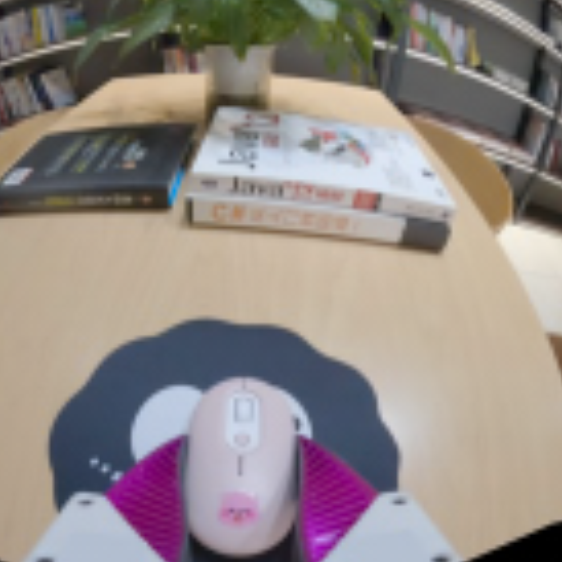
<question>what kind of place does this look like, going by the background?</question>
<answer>a library or reading room</answer>
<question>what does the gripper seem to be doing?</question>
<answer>It seems to be picking up or placing a computer mouse on the dark mat.</answer>
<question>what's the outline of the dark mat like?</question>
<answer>roughly round with scalloped edges</answer>
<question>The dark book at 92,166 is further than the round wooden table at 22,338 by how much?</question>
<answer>5 in.</answer>
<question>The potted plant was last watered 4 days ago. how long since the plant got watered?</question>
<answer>4 days</answer>
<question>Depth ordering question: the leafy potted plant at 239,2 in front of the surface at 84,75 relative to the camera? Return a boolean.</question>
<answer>True</answer>
